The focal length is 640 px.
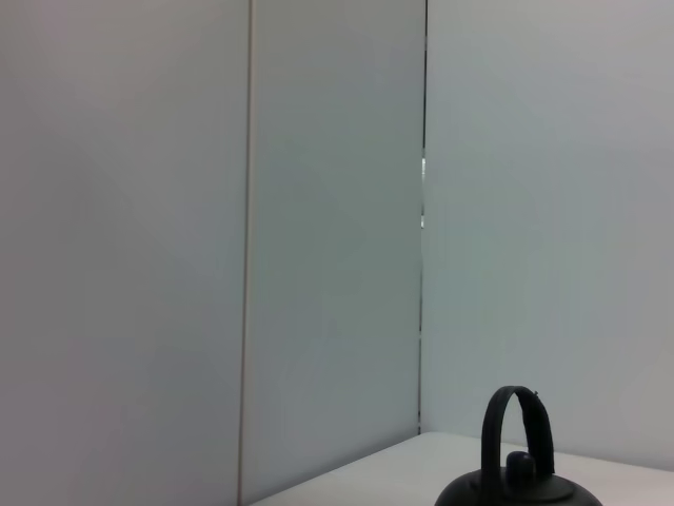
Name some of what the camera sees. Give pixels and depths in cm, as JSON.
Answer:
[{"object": "pot", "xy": [519, 487], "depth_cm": 45.2}]

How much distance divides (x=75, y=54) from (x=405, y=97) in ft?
1.791

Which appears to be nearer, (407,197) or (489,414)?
(489,414)

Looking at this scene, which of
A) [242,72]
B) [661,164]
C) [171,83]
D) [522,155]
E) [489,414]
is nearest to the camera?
[489,414]

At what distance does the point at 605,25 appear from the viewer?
2.810 ft

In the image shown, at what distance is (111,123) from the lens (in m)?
0.532

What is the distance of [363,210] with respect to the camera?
852mm

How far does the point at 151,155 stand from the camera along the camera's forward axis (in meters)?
0.565

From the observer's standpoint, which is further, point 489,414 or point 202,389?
point 202,389

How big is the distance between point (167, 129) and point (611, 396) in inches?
25.52

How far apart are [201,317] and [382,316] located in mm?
341

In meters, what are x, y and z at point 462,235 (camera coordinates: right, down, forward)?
(0.199, -0.030, 0.959)

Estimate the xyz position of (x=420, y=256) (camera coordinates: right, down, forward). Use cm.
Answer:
(14.0, 0.2, 98.7)

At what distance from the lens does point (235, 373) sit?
65.4 centimetres

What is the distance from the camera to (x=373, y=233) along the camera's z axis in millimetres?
870

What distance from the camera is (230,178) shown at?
0.643 m

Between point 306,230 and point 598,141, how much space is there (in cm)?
41.4

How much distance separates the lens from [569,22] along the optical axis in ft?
2.900
